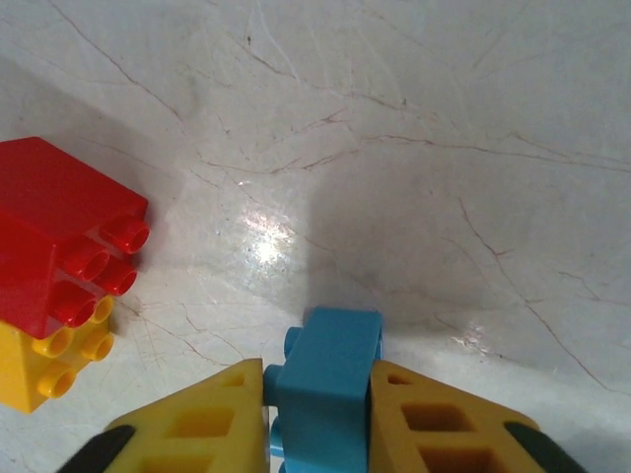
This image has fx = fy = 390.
what's the real distance the spot at pixel <162, 152> to the blue lego near <330, 360>
Measure in cm. Number only.
Answer: 6.8
How far is the red lego near <55, 222> from me, looking through this camera, in cm? Number only.
Answer: 8.6
What depth does the camera see the blue lego near <330, 360> at, in cm? Number only.
Answer: 8.7
